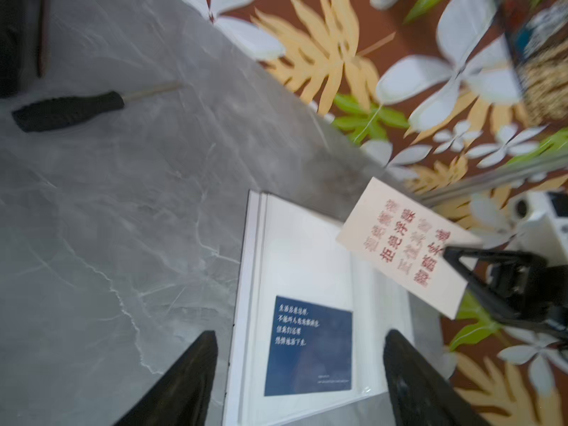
Prompt: How far across, left or right, is the screwdriver at pixel (51, 114) from the jaws?
Options: right 191mm | left 191mm
Response: left 191mm

Prompt: Does the cream card at pixel (394, 233) appear on the left or right relative to the tool tip?
Options: right | left
Response: right

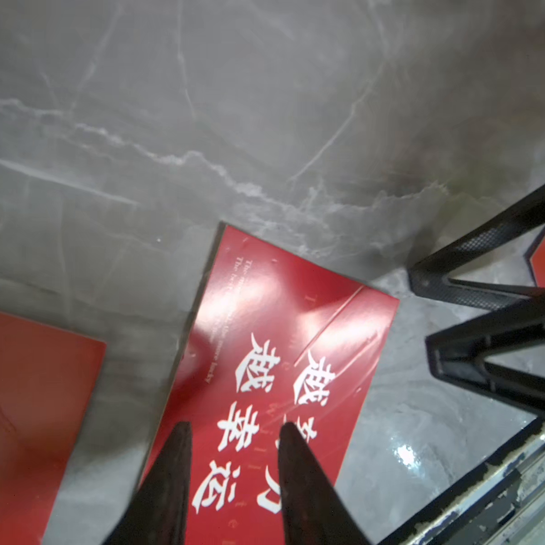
Prompt: How far across, left or right, is the red card at pixel (288, 334) from the jaws?
Options: right 24mm | left 24mm
Response: right 24mm

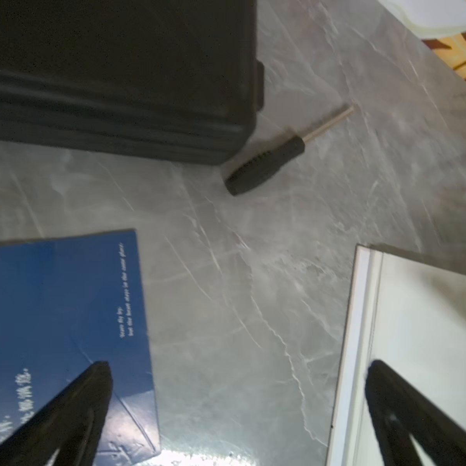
Prompt: How far across, left or right, is the black plastic case at pixel (120, 76) from the jaws?
Options: right 53mm | left 53mm
Response: left 53mm

